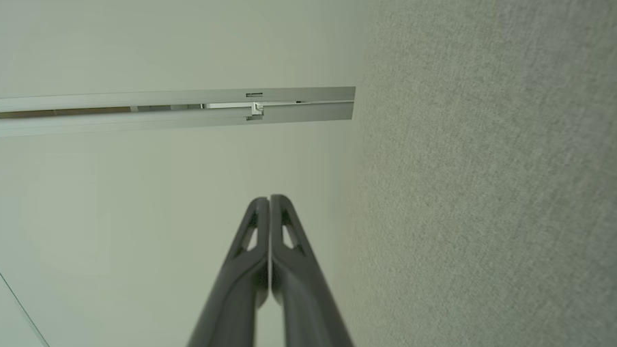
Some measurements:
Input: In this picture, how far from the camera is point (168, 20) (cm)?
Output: 61
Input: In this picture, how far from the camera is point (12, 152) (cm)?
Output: 67
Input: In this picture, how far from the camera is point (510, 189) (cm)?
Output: 18
